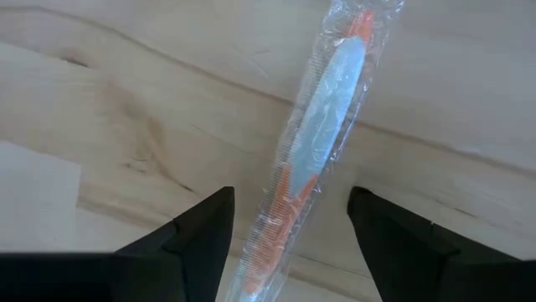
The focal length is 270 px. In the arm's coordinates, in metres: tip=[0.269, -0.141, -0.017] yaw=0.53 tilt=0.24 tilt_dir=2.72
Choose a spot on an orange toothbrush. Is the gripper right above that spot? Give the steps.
Orange toothbrush: pixel (322, 135)
Going straight down, the gripper lands at: (294, 198)
Offset right in the image ≈ 0.011 m
Offset up in the image ≈ 0.026 m
Image right, in the arm's axes = (cos(yaw), sin(yaw)) = (cos(0.53), sin(0.53)) = (0.863, 0.506)
Image up, in the arm's axes = (-sin(yaw), cos(yaw)) = (-0.506, 0.863)
Move = offset right * image right + offset up * image up = 0.011 * (0.863, 0.506) + 0.026 * (-0.506, 0.863) = (-0.004, 0.028) m
New position = tip + move = (0.269, -0.141) + (-0.004, 0.028) = (0.265, -0.113) m
Length of the move = sqrt((-0.004)^2 + 0.028^2) = 0.028 m
Lined up (within 0.02 m)? 0.028 >= 0.02, so no
